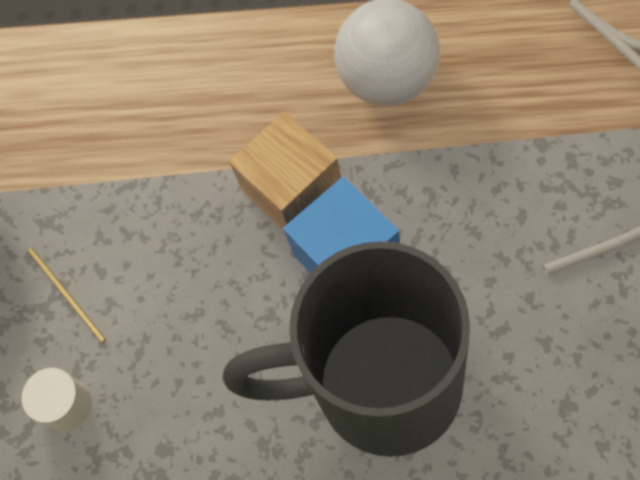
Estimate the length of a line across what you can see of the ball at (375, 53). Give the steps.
Actual size ≈ 5.5 cm
Opposite edges: (334, 53), (439, 53)
Apparent size = 439 - 334 = 105 px
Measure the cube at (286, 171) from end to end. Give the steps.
Actual size ≈ 4.4 cm
Opposite edges: (255, 137), (313, 200)
Apparent size = sqrt((313 - 255)^2 + (200 - 137)^2) = 86 px
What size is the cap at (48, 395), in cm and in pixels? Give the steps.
Actual size ≈ 3.6 cm
Opposite edges: (26, 384), (88, 415)
Apparent size = sqrt((88 - 26)^2 + (415 - 384)^2) = 69 px
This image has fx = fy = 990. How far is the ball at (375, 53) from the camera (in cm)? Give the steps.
Distance = focal length * actual size / apparent size = 990 * 5.5 / 105 = 51.9 cm
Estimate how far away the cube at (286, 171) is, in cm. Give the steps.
Distance = focal length * actual size / apparent size = 990 * 4.4 / 86 = 50.7 cm
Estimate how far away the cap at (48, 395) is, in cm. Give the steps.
Distance = focal length * actual size / apparent size = 990 * 3.6 / 69 = 51.7 cm
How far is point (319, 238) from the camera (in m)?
0.483
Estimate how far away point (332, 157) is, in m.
0.499
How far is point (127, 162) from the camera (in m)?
0.557
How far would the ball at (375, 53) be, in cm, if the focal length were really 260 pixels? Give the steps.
Distance = focal length * actual size / apparent size = 260 * 5.5 / 105 = 13.6 cm
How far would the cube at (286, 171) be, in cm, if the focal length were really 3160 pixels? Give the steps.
Distance = focal length * actual size / apparent size = 3160 * 4.4 / 86 = 161.7 cm
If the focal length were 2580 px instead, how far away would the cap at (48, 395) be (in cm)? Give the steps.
Distance = focal length * actual size / apparent size = 2580 * 3.6 / 69 = 134.6 cm
